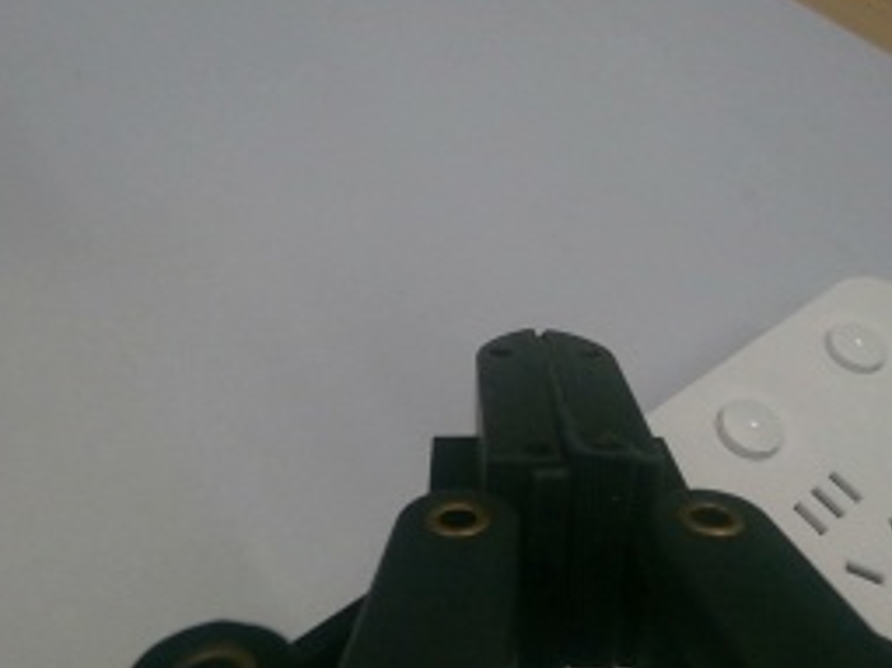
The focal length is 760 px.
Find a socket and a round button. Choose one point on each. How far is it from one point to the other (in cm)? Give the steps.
Socket: pixel (862, 424), depth ≈ 17.7 cm
Round button: pixel (750, 424), depth ≈ 17.3 cm
Gap in the image plane ≈ 2.8 cm
Depth gap = 17.7 - 17.3 = 0.4 cm
Distance = sqrt(gap in the image plane^2 + depth gap^2) = sqrt(2.8^2 + 0.4^2) = 2.8 cm
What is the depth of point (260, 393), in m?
0.205
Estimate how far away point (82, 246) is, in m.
0.232
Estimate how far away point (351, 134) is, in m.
0.278
